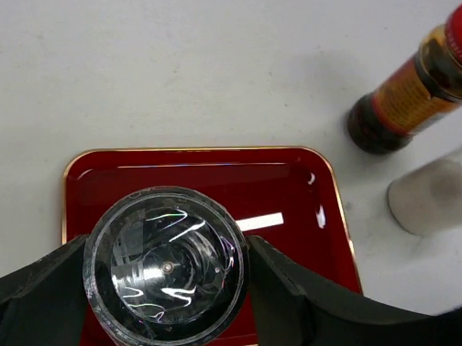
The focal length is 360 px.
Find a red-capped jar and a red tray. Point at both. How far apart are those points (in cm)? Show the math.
Red-capped jar: at (438, 80), depth ≈ 26.9 cm
Red tray: at (257, 181), depth ≈ 33.0 cm
Gap across the image ≈ 14.6 cm
Depth gap = 33.0 − 26.9 = 6.1 cm
Straight-line distance = √(gap across the image² + depth gap²) = √(14.6² + 6.1²) = 15.8 cm
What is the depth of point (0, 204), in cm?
28.8
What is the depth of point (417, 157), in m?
0.376
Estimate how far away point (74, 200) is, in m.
0.290
